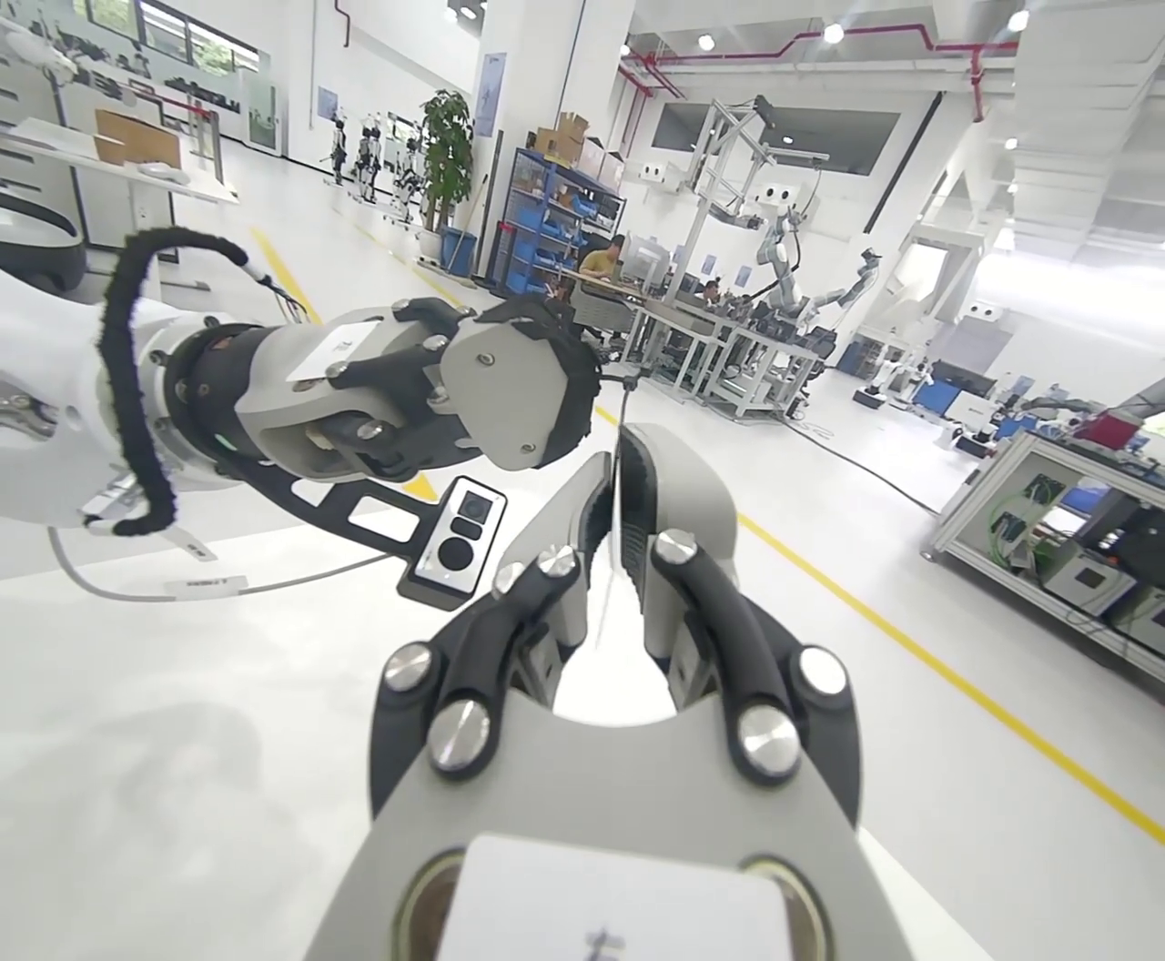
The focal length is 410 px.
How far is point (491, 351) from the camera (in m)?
0.129
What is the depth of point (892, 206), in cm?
530.1
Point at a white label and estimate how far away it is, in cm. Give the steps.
Location: (528, 899)
Opposite edges: (454, 898), (782, 898)
Span in the image = 782 - 454 = 328 px
Real span ~ 3.4 cm
Depth = focal length * real span / span in the image = 410 * 3.4 / 328 = 4.2 cm
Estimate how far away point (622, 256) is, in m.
4.078
